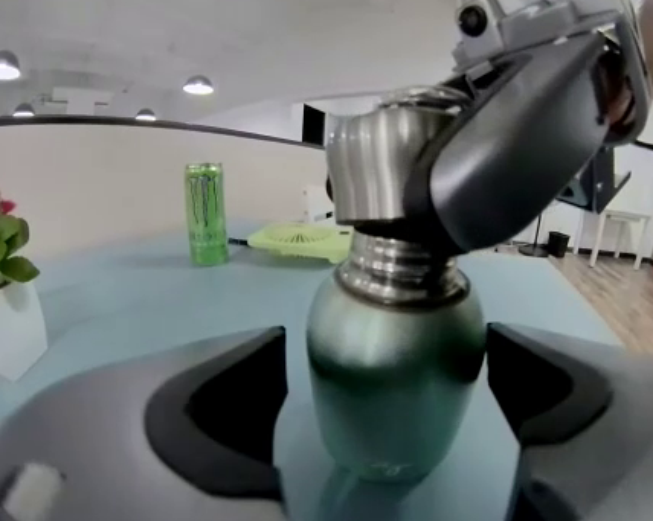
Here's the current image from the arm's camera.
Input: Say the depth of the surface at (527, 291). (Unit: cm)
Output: I'd say 22.1 cm.
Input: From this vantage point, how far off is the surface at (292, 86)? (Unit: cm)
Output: It's roughly 342.4 cm from the lens.
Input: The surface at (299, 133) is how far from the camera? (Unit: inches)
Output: 156.1 in or so.
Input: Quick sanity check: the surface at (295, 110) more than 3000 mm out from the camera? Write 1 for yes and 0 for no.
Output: 1
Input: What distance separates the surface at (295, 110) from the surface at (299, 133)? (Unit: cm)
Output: I'd say 43.3 cm.
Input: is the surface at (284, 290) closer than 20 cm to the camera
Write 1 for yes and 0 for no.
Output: 0
